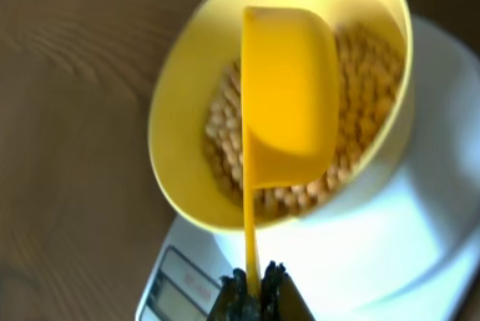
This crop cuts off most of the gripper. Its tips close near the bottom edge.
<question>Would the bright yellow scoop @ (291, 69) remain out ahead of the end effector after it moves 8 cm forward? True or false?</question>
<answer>False.</answer>
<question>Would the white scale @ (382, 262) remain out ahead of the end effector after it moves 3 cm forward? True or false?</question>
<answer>True.</answer>
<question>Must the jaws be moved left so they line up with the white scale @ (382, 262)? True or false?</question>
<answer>False.</answer>
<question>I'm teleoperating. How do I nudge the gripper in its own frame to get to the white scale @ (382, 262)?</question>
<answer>Go 5.2 cm to the right, 2.7 cm down and 5.4 cm forward.</answer>
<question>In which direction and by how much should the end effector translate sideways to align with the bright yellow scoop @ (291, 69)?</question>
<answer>Just about 1.3 cm to the right.</answer>
